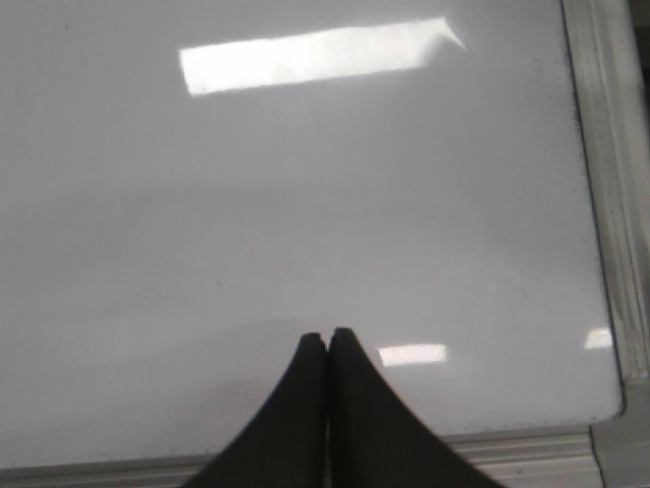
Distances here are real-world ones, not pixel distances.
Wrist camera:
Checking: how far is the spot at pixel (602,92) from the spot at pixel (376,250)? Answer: about 3.3 inches
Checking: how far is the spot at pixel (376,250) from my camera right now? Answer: about 5.8 inches
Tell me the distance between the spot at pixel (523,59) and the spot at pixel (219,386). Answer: about 5.3 inches
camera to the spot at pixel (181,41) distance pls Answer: about 6.1 inches
